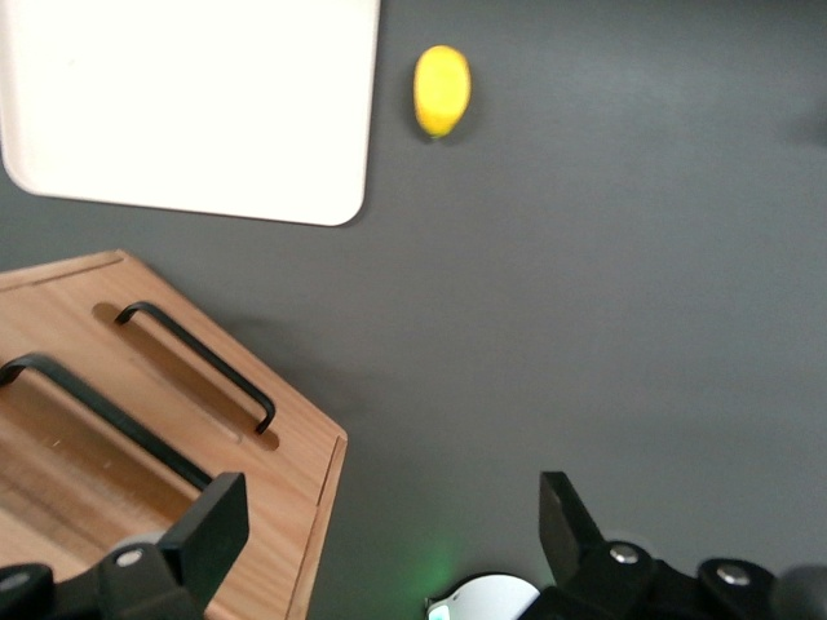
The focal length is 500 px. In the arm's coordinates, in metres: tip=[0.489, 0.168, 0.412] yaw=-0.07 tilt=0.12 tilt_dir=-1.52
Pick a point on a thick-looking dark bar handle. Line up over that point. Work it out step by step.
Thick-looking dark bar handle: at (39, 362)
Where the gripper would land: (406, 263)
Offset right in the image: about -0.228 m
Offset up in the image: about -0.012 m
Image right, in the arm's axes = (cos(yaw), sin(yaw)) = (cos(-0.07), sin(-0.07)) = (0.998, -0.070)
Image up, in the arm's axes = (-sin(yaw), cos(yaw)) = (0.070, 0.998)
Move = offset right * image right + offset up * image up = -0.228 * (0.998, -0.070) + (-0.012) * (0.070, 0.998) = (-0.228, 0.004) m
Target = tip + move = (0.489, 0.168) + (-0.228, 0.004) = (0.261, 0.172) m
Distance to move = sqrt((-0.228)^2 + 0.004^2) = 0.228 m
Already lined up (within 0.02 m)? 0.228 >= 0.02, so no
